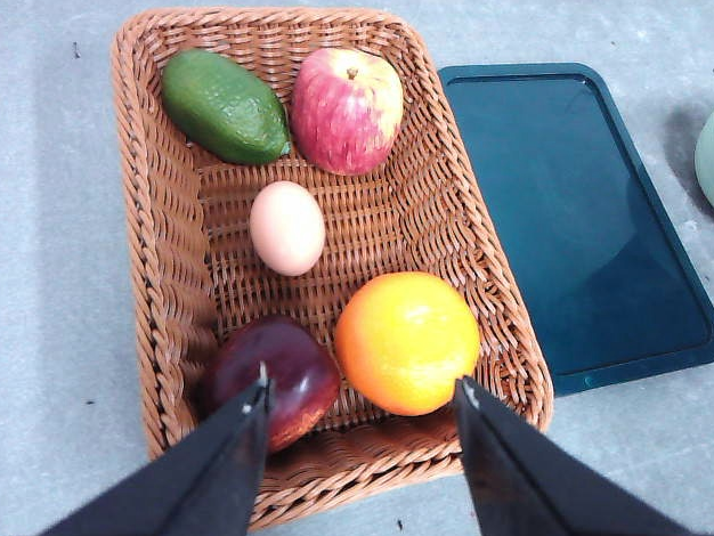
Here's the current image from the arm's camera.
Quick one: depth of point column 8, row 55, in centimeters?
about 36.6 cm
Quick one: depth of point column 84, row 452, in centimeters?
about 27.7 cm
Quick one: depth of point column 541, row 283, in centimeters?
about 36.4 cm
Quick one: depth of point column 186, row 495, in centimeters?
about 7.8 cm
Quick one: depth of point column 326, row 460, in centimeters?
about 25.2 cm
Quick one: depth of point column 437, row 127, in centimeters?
about 33.0 cm
